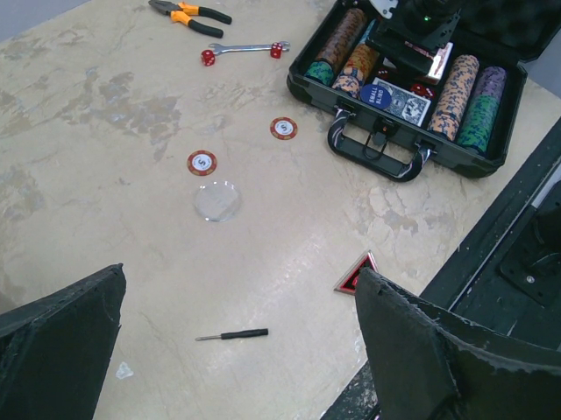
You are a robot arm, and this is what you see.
distance from fingertips to the red-and-gold poker chip seen at (202, 159) (cm)?
38.7
How far must the end effector move forward until its tips are level with the small screwdriver (cm)?
9.9
